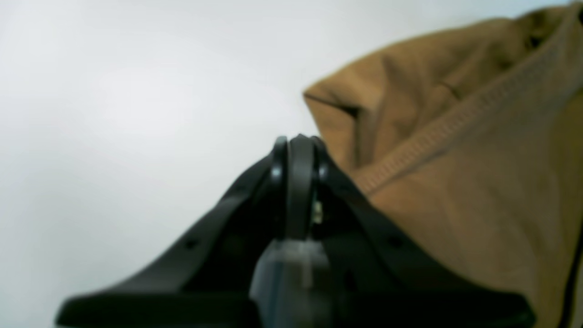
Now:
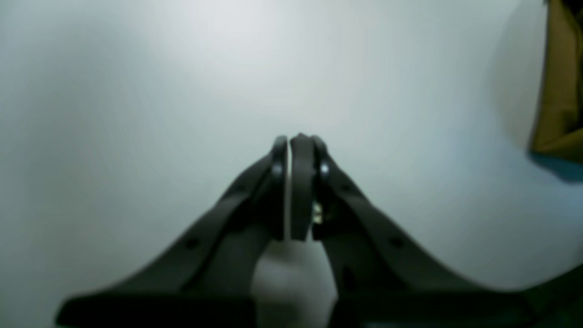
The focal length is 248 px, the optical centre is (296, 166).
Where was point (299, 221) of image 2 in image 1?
on the gripper
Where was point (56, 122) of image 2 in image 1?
out of view
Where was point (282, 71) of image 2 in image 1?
out of view
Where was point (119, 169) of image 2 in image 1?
out of view
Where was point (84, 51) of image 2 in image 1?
out of view
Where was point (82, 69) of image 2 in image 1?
out of view
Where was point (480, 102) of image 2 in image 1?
out of view
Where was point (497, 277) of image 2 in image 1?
out of view
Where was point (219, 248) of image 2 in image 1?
on the gripper
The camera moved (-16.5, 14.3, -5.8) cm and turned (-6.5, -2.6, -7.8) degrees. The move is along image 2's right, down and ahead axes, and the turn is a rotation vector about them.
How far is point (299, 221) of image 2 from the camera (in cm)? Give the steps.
Same point in image 1: it moves with the camera, so can't triangulate
Depth by eye ≈ 9.9 cm
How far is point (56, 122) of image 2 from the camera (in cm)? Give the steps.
Same point in image 1: out of view, so can't triangulate
Depth by eye ≈ 12.4 cm
